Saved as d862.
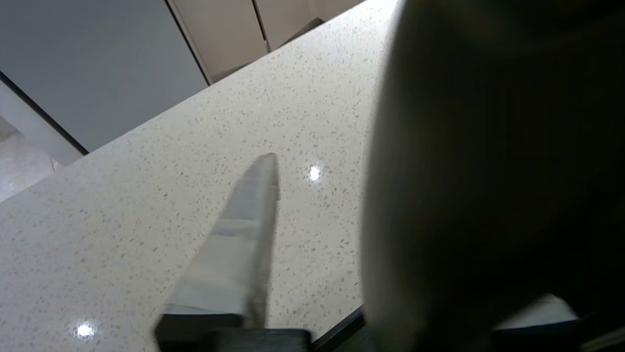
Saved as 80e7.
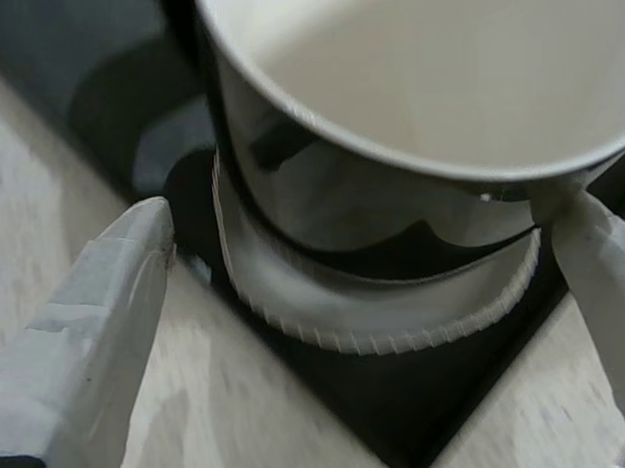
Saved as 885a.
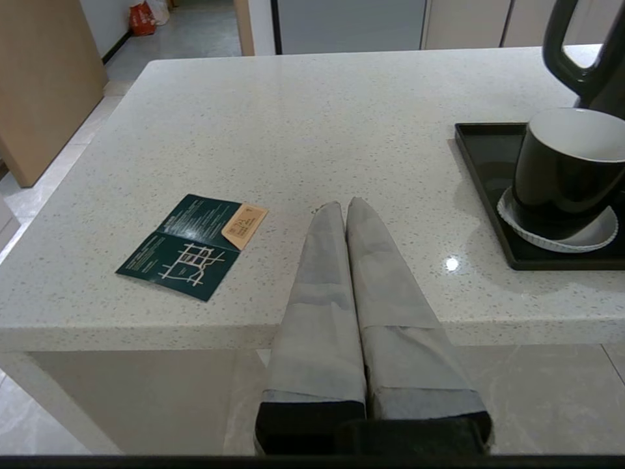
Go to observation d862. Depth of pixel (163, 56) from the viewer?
It's about 1.39 m away.
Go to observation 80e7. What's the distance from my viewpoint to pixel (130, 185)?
Roughly 0.19 m from the viewpoint.
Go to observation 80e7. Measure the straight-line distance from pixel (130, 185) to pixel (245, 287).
About 0.06 m.
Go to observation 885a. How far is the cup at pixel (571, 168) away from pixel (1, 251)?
~1.93 m
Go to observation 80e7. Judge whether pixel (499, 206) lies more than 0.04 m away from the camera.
yep
